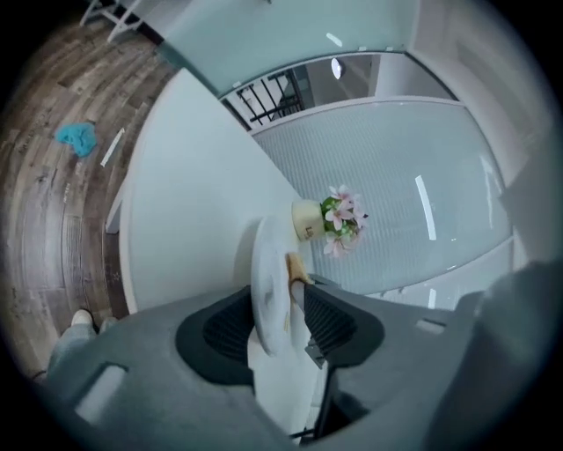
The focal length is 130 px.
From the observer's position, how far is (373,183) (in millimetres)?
571

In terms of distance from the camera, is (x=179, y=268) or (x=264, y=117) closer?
(x=179, y=268)

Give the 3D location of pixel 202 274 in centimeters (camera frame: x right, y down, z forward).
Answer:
(-6.0, 4.0, 8.9)

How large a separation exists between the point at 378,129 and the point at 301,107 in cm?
167.0

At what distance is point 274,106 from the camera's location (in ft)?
5.602

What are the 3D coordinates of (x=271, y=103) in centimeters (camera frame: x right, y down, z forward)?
(-15.0, -184.4, 165.2)

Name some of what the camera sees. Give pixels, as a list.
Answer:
- plate [268,282]

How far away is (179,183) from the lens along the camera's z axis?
8.0 cm

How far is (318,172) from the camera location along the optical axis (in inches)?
26.34

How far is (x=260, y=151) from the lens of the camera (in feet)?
0.707

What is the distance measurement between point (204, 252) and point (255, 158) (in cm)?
15.8

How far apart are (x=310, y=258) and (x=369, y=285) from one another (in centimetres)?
34.0

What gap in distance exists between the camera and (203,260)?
92 millimetres

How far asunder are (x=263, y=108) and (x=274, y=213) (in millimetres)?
2194

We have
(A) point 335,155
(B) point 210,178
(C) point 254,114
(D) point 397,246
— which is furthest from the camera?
(C) point 254,114

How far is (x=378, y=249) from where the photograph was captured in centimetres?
54.2

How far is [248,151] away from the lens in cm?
17.5

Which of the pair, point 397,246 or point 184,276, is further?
point 397,246
